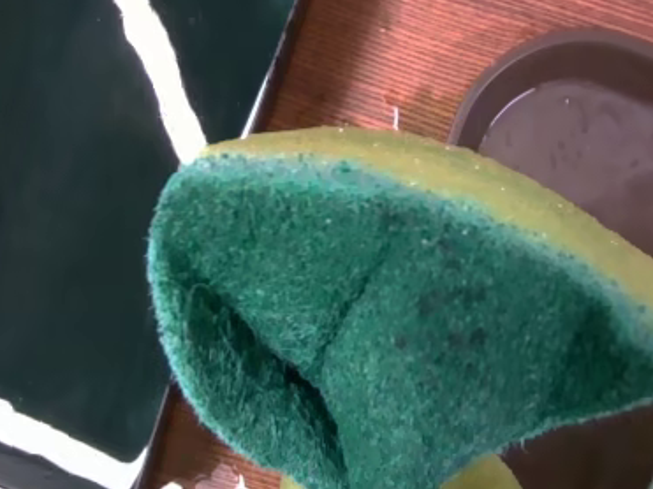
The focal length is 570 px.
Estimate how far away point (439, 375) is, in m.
0.065
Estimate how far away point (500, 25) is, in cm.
21.6
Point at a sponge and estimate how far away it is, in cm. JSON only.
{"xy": [410, 315], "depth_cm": 6.3}
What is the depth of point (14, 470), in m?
0.240
